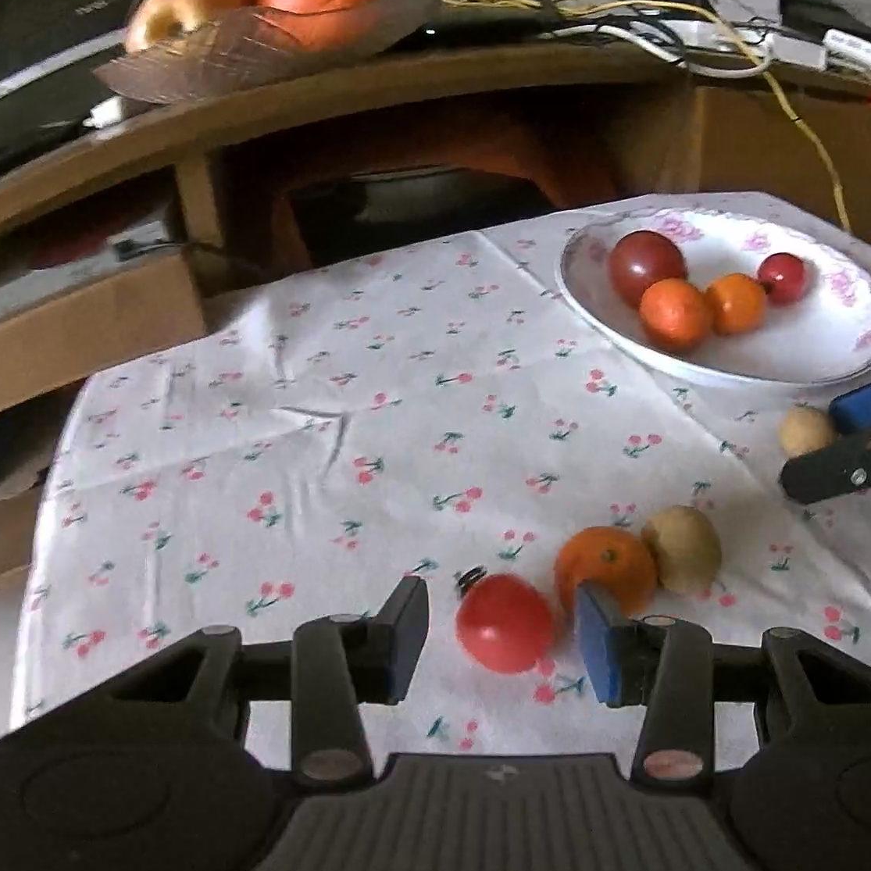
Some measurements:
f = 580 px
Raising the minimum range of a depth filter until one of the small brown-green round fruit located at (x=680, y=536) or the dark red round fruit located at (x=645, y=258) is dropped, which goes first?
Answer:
the small brown-green round fruit
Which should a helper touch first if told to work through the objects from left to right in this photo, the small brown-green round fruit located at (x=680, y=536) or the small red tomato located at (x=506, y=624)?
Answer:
the small red tomato
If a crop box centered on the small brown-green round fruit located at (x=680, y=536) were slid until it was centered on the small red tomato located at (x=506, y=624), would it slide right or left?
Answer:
left
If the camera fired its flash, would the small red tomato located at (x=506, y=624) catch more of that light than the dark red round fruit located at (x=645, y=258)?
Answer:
yes
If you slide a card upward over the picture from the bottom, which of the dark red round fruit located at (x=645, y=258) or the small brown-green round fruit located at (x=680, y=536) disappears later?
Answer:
the dark red round fruit
